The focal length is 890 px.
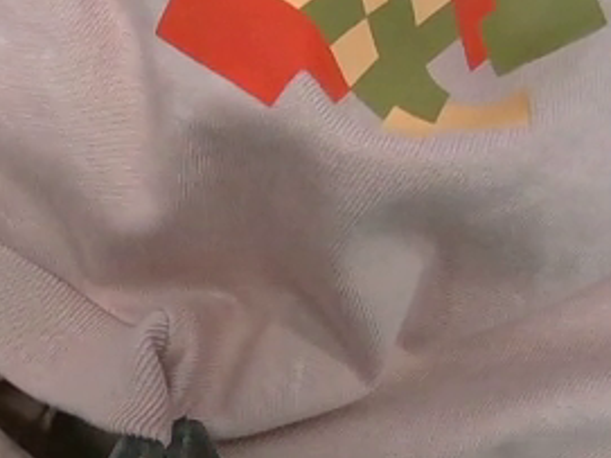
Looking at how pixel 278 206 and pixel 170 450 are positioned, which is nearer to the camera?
pixel 170 450

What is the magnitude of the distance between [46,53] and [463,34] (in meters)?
0.070

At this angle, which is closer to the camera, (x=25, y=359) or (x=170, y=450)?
(x=170, y=450)

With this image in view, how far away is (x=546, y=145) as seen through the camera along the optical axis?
0.151m

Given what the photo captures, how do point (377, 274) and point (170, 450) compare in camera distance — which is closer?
point (170, 450)

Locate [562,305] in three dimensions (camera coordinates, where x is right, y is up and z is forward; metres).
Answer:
(0.044, -0.014, 0.161)

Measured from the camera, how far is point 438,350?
16.1 centimetres

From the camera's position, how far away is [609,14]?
6.79 inches

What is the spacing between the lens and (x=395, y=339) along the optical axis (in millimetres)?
157

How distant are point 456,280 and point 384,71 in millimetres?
38

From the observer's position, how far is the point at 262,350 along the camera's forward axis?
0.153 m

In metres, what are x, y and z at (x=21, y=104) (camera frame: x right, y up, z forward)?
(-0.048, 0.021, 0.147)

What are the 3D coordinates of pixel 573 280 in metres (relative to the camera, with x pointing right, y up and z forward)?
(0.045, -0.009, 0.159)

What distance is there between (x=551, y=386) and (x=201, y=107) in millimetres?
75

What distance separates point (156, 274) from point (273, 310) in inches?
0.84

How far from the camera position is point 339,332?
154 mm

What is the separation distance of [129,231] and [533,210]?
0.218 ft

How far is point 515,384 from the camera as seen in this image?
0.510ft

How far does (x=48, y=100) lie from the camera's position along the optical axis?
0.482 ft

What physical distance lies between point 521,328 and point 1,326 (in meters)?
0.091

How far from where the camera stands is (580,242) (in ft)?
0.511
